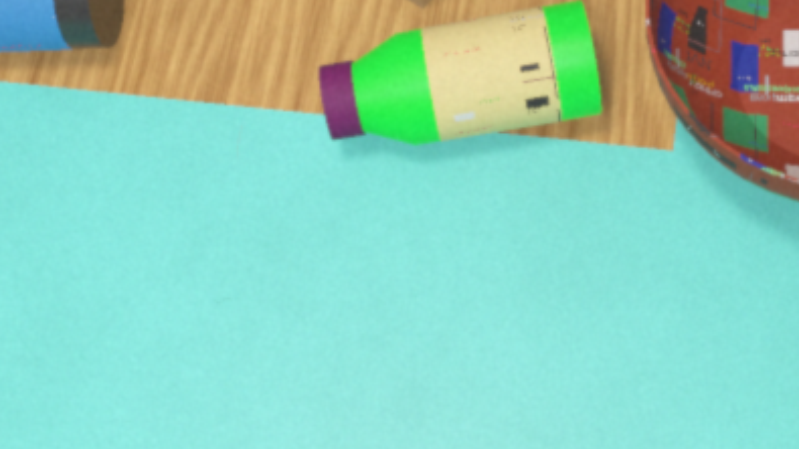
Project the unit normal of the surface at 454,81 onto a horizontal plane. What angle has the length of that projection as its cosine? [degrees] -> 62 degrees.
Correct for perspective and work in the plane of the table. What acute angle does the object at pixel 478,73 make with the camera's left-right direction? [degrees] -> 7 degrees.
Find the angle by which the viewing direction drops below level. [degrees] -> 68 degrees.
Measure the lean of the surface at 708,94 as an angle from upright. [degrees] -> 49 degrees.
